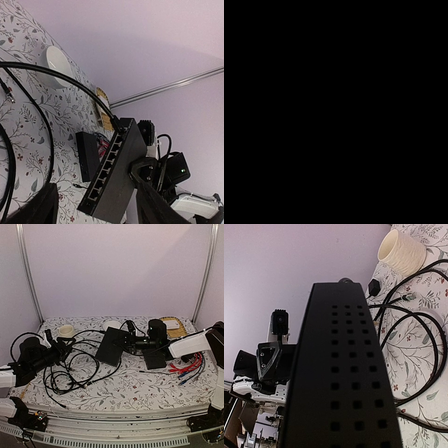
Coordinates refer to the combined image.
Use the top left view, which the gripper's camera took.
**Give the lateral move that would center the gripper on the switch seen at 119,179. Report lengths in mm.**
right by 32 millimeters

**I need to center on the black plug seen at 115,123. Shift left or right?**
right

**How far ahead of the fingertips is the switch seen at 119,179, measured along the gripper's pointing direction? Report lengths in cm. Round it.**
9 centimeters

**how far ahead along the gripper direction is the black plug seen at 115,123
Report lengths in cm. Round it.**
13 centimeters

